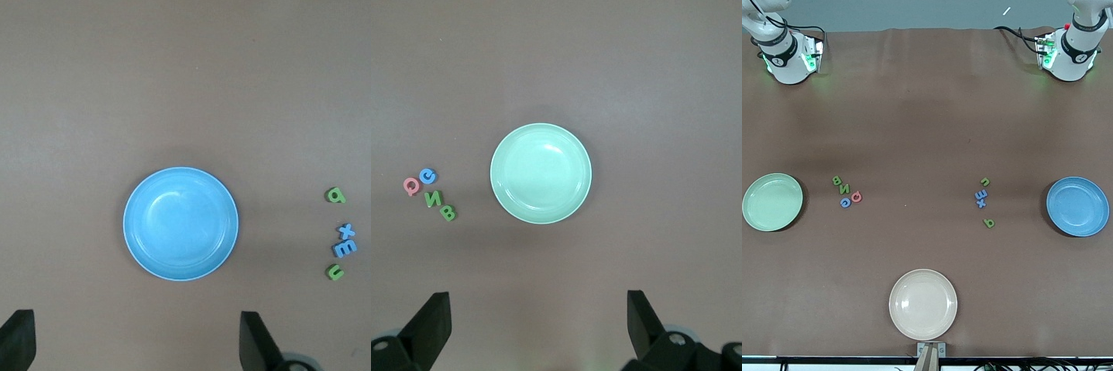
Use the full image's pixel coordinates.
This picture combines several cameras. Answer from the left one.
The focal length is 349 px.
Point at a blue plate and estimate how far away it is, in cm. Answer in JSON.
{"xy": [180, 224], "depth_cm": 62.5}
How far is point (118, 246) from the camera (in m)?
0.632
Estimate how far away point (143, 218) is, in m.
0.622
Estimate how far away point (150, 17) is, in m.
0.606
